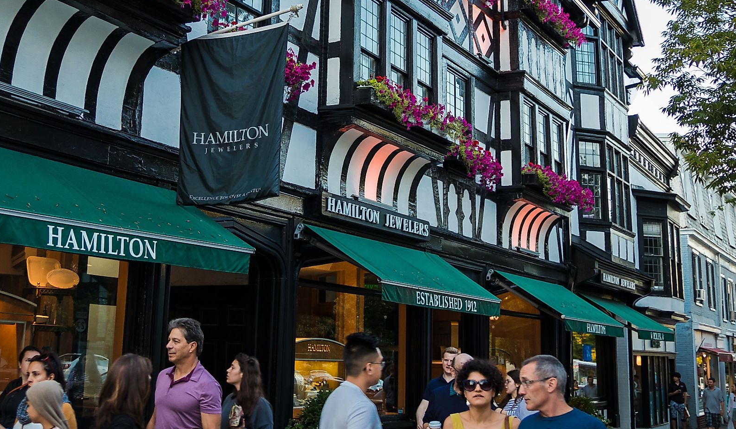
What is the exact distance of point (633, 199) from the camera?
105 ft

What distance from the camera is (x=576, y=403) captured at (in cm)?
1802

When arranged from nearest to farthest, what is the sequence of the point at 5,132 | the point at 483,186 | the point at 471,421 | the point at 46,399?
the point at 46,399 < the point at 471,421 < the point at 5,132 < the point at 483,186

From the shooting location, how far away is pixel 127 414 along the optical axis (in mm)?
5104

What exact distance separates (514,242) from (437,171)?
3960 millimetres

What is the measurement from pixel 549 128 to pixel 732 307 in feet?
87.7

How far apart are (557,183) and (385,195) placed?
6.84m

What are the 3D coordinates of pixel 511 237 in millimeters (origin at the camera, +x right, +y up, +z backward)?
(3158, -503, -20320)

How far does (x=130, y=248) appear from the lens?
27.8 feet

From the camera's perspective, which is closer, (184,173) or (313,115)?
(184,173)

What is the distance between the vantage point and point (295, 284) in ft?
42.5

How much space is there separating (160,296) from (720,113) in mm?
8934

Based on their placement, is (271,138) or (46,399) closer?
(46,399)

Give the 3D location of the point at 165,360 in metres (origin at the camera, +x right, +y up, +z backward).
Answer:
(-2.38, -1.72, -10.44)

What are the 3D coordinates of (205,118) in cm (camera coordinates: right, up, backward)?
(-184, 109, -1002)

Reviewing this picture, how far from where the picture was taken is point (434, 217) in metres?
17.0

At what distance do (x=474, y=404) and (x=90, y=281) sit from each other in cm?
571

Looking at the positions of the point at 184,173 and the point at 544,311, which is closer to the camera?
the point at 184,173

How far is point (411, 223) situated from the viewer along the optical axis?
50.3ft

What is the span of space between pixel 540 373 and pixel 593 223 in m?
22.6

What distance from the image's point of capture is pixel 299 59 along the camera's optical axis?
13.1 meters

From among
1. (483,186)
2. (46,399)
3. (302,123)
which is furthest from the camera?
(483,186)

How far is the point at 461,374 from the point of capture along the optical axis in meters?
7.24
